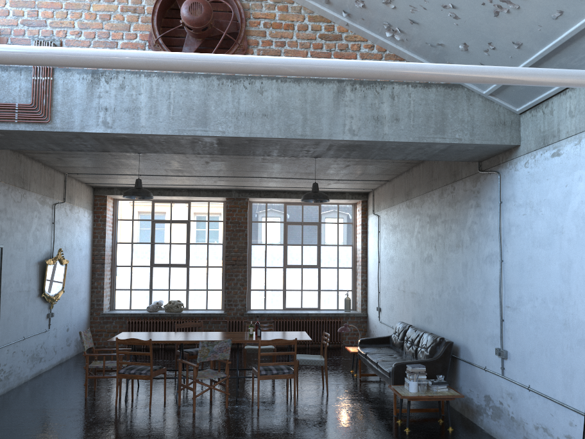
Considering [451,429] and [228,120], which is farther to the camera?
[451,429]

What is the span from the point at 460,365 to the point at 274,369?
267 cm

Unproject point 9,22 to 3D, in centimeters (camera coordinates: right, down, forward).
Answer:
(-297, -208, 608)

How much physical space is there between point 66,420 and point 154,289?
24.0 ft

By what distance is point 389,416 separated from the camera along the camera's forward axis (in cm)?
777

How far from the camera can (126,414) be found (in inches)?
307

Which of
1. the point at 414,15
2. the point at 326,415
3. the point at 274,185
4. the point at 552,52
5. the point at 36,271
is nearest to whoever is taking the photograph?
the point at 552,52

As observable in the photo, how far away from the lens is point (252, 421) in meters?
7.47

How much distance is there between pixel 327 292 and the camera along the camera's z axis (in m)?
15.1

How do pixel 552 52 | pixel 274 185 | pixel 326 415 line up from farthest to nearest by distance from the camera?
pixel 274 185 > pixel 326 415 > pixel 552 52

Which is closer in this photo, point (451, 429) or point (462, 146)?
point (462, 146)

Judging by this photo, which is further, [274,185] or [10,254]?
[274,185]

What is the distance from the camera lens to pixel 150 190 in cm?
1413

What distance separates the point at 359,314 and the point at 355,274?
125cm

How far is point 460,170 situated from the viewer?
8.10 meters

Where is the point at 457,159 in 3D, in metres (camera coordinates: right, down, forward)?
(2.10, -0.76, 7.21)

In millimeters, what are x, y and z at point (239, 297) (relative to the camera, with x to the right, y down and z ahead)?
(-1316, 1942, 14190)

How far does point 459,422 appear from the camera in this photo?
24.5ft

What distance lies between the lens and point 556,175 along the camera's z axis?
218 inches

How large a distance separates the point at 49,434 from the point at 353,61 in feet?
20.3

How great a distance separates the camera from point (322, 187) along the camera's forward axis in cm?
1357

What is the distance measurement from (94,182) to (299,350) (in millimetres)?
6179

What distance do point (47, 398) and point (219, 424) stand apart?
3.09m
